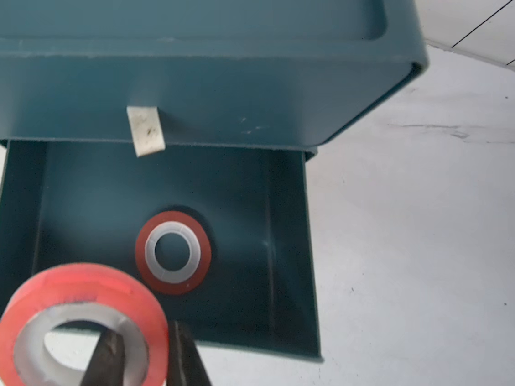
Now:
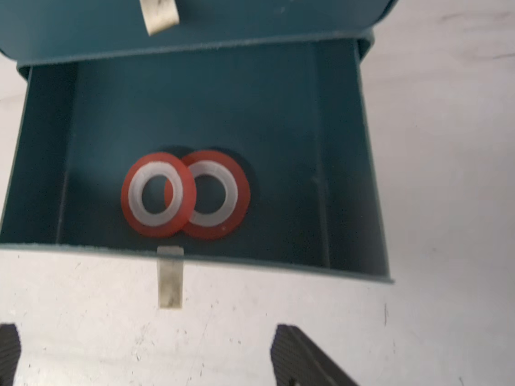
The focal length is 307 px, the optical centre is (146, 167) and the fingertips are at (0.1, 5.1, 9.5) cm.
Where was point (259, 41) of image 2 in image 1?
[227, 145]
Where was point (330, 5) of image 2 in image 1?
[287, 129]
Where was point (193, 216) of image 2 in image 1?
[161, 273]
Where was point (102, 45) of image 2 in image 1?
[85, 134]
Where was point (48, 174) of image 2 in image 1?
[24, 234]
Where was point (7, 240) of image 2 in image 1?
out of view
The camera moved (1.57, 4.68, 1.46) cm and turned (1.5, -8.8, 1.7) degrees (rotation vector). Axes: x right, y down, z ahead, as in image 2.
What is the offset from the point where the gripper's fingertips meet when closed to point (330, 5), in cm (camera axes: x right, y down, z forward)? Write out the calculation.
Match in image 1: (287, 129)
Lens distortion: small
Corrected for the turn = (287, 129) rotated by (-1.5, 8.8, -1.7) degrees = (347, 129)
Parallax in y = 129 - 5 = 124 px
Pixels from centre = 129 - 167 = -38 px
Depth = (focal length * move down - pixels from centre * move ahead) / parallax = (307 * 4.68 - (-38) * 1.46) / 124 = (1436.76 - (-55.48)) / 124 = 1492.24 / 124 = 12.0 cm
Right of the camera ≈ 7.2 cm
Down from the camera ≈ -6.0 cm
From the fingertips = (right, down, depth) - fingertips = (7.2, -6.0, 12.0) - (0.1, 5.1, 9.5) = (7.1, -11.1, 2.5) cm
Would the fingertips close on that exact spot? no
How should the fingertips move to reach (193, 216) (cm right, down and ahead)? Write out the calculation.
Match in image 1: (161, 273)
Lens distortion: small
Corrected for the turn = (161, 273) rotated by (-1.5, 8.8, -1.7) degrees = (213, 283)
Parallax in y = 283 - 216 = 67 px
Pixels from centre = 283 - 167 = 116 px
Depth = (focal length * move down - pixels from centre * move ahead) / parallax = (307 * 4.68 - 116 * 1.46) / 67 = (1436.76 - 169.36) / 67 = 1267.4 / 67 = 18.9 cm
Right of the camera ≈ 2.9 cm
Down from the camera ≈ 2.8 cm
From the fingertips = (right, down, depth) - fingertips = (2.9, 2.8, 18.9) - (0.1, 5.1, 9.5) = (2.8, -2.3, 9.4) cm
Would the fingertips close on that exact spot? no
